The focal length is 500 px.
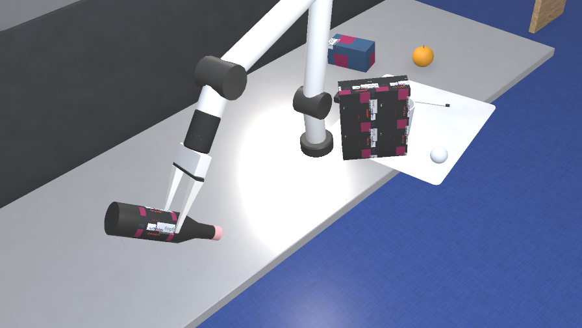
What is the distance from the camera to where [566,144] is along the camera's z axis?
2.25 meters

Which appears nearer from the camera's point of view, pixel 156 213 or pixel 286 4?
pixel 156 213

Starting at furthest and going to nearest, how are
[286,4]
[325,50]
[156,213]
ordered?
1. [325,50]
2. [286,4]
3. [156,213]

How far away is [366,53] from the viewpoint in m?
1.54

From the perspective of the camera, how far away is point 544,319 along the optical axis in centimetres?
166.7

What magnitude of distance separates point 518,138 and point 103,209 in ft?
6.09

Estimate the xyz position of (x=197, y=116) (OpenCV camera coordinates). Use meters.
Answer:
(-0.174, -0.087, 0.928)

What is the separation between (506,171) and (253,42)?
1.59 m

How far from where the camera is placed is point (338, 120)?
1423 mm

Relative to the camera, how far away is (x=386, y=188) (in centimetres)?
217.9

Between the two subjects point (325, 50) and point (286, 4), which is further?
point (325, 50)

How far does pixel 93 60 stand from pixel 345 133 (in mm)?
688

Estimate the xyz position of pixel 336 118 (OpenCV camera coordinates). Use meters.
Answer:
(0.131, -0.129, 1.431)

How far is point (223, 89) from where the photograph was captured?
0.90 meters

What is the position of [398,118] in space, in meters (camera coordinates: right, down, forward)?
(0.258, -0.110, 1.204)

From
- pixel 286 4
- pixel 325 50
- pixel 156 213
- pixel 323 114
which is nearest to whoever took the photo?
pixel 156 213

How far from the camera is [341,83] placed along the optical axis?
119.4 centimetres

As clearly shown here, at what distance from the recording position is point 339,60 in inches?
63.42

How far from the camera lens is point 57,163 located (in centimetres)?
139.2

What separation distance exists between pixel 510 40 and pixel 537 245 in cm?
77.8

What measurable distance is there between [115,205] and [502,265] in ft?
4.82

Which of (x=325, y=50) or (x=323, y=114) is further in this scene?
(x=323, y=114)

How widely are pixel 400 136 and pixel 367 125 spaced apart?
0.298ft
